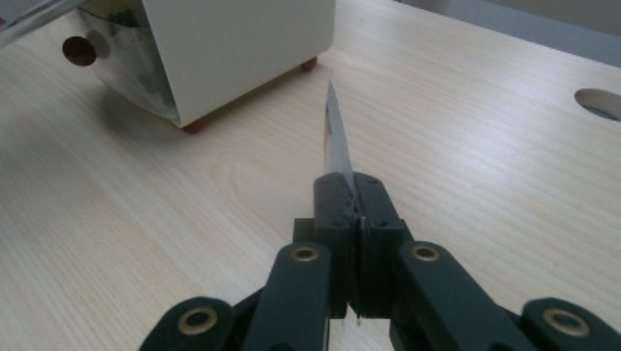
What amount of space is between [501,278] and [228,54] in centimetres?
20.4

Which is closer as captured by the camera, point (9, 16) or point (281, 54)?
point (9, 16)

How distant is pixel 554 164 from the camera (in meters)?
0.227

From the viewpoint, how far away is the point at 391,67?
0.309 metres

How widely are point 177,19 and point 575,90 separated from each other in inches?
12.97

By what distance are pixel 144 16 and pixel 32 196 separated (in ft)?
0.417

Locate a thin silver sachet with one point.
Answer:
[336, 135]

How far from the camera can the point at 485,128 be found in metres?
0.252

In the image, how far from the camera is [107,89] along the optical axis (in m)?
0.274

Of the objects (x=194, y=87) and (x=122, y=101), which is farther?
(x=122, y=101)

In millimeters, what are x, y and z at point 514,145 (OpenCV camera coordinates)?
(149, -22, 239)

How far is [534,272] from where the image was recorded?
0.171 m

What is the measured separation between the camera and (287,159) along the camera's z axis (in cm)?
22.3

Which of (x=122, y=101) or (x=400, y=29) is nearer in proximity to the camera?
(x=122, y=101)

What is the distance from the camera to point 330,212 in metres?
0.085

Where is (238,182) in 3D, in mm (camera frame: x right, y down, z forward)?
(-45, 4, 208)

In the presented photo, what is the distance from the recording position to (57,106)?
0.259m

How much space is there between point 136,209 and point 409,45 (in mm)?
297
